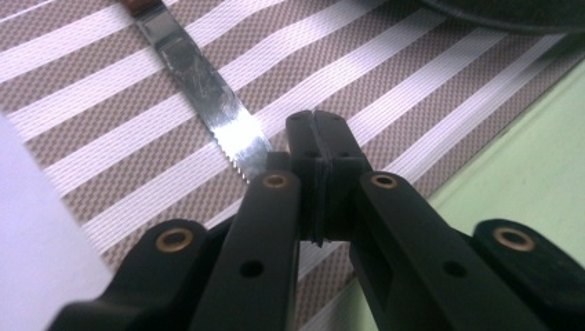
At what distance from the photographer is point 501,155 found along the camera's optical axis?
0.12m

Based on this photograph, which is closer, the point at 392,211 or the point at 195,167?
the point at 392,211

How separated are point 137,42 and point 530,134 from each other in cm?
15.7

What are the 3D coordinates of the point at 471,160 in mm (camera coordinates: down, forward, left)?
(-2, 116, -70)

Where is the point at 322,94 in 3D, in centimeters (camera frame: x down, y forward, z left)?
(-2.8, 11.6, -1.1)

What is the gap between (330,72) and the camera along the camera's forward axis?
0.390 ft

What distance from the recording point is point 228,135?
106mm

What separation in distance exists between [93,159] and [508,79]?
6.66 inches

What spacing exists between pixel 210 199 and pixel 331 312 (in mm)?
54

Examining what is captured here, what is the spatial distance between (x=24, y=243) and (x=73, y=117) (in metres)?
0.04

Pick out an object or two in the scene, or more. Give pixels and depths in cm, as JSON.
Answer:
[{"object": "serrated knife blade", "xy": [199, 76], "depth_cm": 10.9}]

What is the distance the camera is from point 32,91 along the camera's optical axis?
10.1 centimetres

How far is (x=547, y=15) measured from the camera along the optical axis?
0.12m

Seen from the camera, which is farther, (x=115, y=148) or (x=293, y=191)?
(x=115, y=148)

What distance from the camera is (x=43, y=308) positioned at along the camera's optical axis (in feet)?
0.28

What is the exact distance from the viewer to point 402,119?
0.389ft

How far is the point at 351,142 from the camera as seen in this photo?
0.285ft
